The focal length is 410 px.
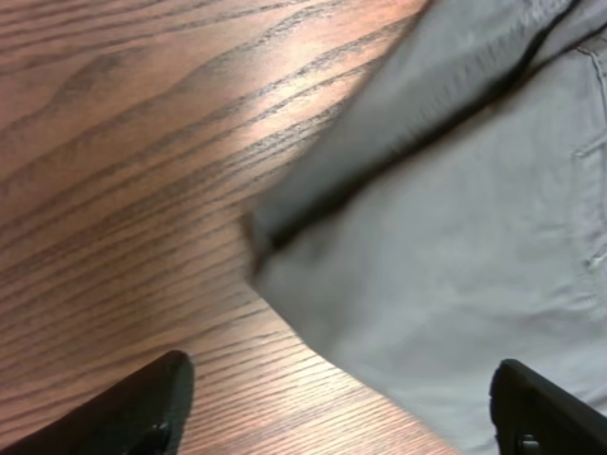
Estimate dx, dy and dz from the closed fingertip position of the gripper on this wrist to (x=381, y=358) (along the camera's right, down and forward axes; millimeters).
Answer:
(34, 38, 129)

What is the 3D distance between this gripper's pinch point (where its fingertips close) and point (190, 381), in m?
0.035

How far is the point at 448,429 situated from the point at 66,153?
0.839 feet

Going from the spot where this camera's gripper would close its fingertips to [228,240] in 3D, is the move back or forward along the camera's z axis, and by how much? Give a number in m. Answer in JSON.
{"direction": "forward", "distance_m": 0.098}

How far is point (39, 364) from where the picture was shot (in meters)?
0.194

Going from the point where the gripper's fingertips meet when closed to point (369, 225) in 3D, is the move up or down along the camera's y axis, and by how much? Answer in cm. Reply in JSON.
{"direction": "up", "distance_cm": 3.5}

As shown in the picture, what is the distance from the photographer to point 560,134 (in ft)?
0.664

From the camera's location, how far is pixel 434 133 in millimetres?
194

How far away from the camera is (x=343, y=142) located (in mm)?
189

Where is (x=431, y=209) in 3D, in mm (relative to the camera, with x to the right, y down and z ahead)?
(65, -9, 202)

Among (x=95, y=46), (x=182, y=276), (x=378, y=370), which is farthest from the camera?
(x=378, y=370)

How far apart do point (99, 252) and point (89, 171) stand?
3.5 cm

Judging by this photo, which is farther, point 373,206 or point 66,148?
point 373,206

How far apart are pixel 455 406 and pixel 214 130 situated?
212 mm

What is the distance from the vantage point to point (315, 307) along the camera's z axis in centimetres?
20.9

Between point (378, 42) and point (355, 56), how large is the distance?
0.012 m

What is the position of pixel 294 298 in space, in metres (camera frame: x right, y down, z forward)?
(-0.004, 0.036, 0.207)

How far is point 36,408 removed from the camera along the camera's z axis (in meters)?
0.200

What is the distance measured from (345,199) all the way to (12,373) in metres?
0.167

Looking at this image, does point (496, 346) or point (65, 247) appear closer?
point (65, 247)

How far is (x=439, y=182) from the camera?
0.199 meters

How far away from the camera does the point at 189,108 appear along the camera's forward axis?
174mm

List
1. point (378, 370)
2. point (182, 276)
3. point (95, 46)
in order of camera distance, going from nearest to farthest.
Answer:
point (95, 46), point (182, 276), point (378, 370)

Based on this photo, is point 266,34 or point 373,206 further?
point 373,206

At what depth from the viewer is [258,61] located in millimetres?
173

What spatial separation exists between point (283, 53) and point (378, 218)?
0.281 feet

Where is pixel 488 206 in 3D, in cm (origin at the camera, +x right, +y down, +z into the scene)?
(9.8, -1.1, 20.8)
